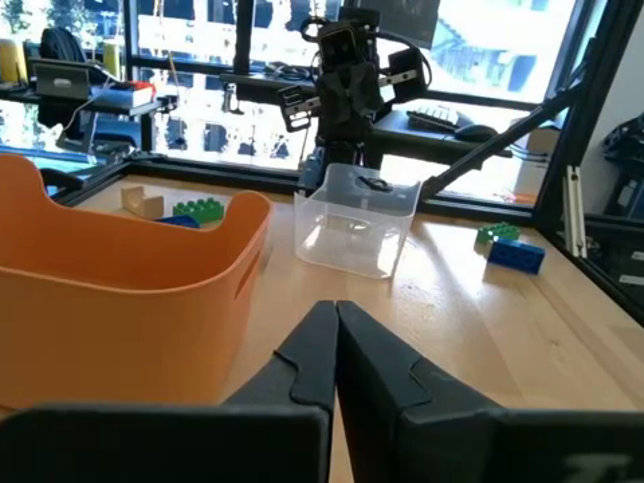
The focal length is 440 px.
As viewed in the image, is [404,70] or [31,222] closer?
[31,222]

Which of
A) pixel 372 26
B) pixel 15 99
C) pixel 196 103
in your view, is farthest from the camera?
pixel 196 103

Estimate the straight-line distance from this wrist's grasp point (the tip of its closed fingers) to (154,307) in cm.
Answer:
14.1

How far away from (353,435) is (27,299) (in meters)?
0.216

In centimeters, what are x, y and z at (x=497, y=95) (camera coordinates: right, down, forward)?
(133.8, -111.8, 341.4)

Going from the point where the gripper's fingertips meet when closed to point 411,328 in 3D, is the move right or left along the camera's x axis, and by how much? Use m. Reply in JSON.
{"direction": "right", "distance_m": 0.085}

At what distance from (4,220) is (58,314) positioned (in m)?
0.210

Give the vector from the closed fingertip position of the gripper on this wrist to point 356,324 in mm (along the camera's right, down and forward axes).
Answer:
(4, -3, -21)

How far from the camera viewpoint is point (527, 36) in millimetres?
3243

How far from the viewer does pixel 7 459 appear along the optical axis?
0.113ft

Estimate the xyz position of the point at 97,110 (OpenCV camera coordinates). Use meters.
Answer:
(-1.030, -0.599, 1.919)

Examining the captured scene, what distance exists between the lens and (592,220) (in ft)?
2.575

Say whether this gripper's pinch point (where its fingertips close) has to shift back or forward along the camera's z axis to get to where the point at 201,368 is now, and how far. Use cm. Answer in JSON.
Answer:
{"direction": "forward", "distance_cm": 14.2}

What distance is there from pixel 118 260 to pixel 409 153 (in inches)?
34.41

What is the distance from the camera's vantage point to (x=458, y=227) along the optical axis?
0.727 metres

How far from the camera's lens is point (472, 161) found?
0.731 meters

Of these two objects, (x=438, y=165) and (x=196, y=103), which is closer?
(x=438, y=165)

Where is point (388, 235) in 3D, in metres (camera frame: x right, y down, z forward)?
(0.075, -0.007, 0.504)

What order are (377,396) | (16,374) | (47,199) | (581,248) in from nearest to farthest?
(377,396)
(16,374)
(47,199)
(581,248)

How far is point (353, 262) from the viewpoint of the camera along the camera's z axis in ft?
1.715

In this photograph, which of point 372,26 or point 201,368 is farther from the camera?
point 372,26

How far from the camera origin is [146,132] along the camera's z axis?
2.266 m

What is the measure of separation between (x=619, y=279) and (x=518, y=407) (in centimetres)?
56.9

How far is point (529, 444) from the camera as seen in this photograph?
0.036m

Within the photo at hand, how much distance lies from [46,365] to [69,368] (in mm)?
15

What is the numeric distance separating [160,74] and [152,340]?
3.458m

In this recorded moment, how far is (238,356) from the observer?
1.187 ft
